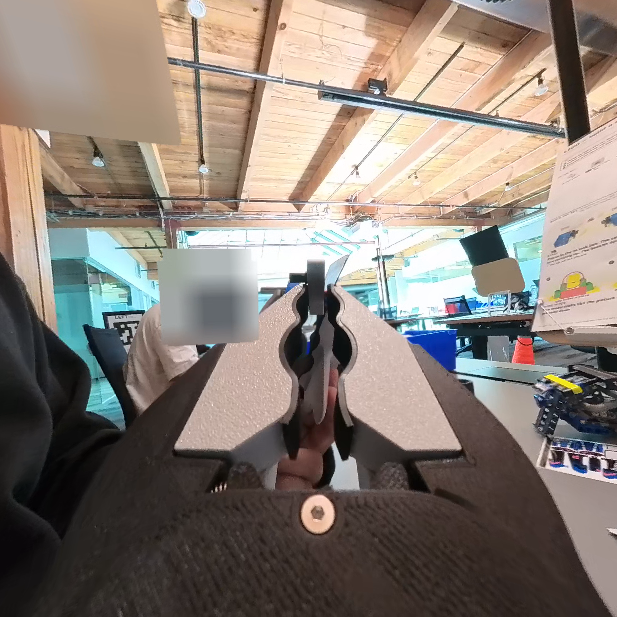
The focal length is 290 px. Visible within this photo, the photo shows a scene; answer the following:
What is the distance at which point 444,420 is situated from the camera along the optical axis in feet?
0.224

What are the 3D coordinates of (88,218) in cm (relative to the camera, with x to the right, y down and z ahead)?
(-343.6, -140.7, 470.2)

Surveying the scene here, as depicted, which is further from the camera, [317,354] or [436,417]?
[317,354]

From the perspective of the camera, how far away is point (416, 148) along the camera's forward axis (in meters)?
4.399

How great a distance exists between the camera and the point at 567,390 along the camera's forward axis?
0.977 ft

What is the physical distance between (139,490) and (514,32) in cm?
438.4

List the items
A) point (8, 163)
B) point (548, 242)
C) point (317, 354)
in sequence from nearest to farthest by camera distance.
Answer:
point (317, 354) < point (548, 242) < point (8, 163)

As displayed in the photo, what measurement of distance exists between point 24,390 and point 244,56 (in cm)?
352.4

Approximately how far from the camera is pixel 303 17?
97.18 inches

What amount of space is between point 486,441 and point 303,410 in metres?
0.161

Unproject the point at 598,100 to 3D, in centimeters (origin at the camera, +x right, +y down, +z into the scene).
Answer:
(407.1, -290.3, 393.9)

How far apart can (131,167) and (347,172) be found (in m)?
3.298

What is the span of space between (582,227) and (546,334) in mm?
194

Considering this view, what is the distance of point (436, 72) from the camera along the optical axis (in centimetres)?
318.1

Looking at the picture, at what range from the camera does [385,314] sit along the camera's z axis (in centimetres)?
462.0

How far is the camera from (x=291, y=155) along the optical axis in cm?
439.2

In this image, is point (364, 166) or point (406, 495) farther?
point (364, 166)

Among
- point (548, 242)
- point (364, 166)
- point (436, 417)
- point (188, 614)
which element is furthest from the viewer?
point (364, 166)

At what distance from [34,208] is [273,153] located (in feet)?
13.426

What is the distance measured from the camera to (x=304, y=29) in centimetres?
256.7

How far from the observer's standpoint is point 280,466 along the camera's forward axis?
20.5 centimetres

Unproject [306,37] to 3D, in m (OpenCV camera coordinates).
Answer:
(-0.008, -2.426, 2.631)

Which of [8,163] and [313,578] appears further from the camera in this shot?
[8,163]
